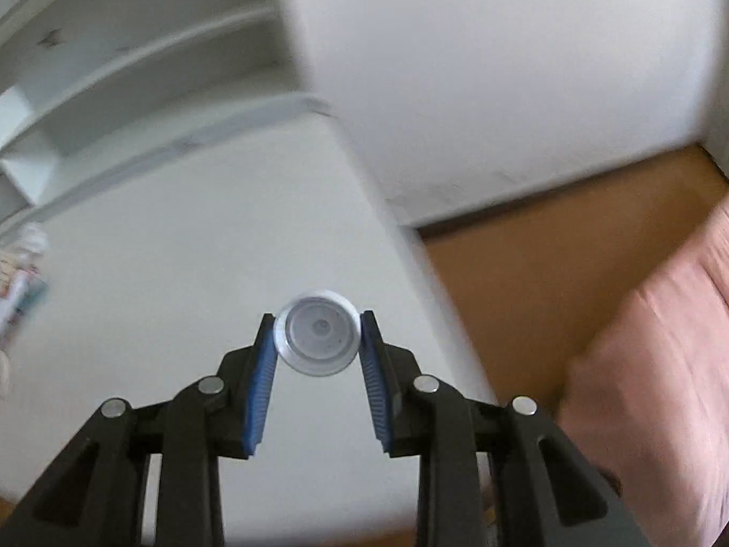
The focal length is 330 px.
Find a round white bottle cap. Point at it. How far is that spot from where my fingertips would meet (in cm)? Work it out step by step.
Where the fingertips would meet: at (321, 335), depth ≈ 12.9 cm
Round white bottle cap: at (318, 329), depth ≈ 11.1 cm
Forward = object depth - fingertip depth = 11.1 - 12.9 = -1.8 cm
Right of the fingertips ≈ -0.1 cm
Down from the fingertips ≈ -0.8 cm
Straight-line distance = sqrt(forward^2 + right^2 + down^2) = sqrt((-1.8)^2 + (-0.1)^2 + (-0.8)^2) = 2.0 cm
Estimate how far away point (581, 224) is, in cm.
94.6
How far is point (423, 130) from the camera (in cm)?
72.1
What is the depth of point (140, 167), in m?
0.36
